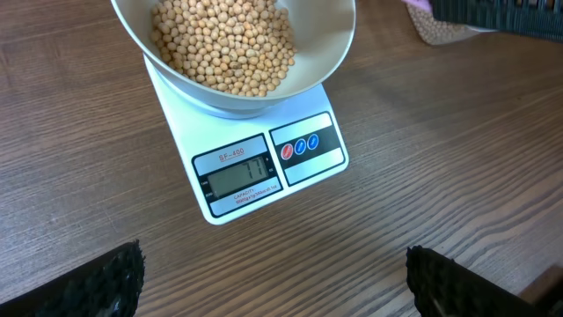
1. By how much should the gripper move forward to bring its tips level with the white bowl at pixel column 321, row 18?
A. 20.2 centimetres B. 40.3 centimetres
A.
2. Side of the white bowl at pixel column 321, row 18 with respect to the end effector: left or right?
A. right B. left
A.
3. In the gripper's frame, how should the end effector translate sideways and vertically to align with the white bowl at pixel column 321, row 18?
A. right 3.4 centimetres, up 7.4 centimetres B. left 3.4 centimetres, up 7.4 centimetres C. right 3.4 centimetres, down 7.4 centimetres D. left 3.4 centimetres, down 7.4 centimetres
A.
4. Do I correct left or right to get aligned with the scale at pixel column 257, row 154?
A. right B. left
B.
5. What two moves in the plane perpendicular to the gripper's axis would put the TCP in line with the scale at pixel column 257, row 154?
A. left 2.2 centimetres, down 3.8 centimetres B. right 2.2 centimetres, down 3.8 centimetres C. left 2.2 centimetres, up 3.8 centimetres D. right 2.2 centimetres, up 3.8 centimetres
A.
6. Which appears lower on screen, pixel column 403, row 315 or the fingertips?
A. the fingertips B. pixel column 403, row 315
B.
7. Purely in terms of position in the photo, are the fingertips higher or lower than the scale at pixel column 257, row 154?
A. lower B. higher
A.
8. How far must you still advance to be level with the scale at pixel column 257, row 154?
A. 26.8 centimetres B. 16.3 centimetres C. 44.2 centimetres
B.
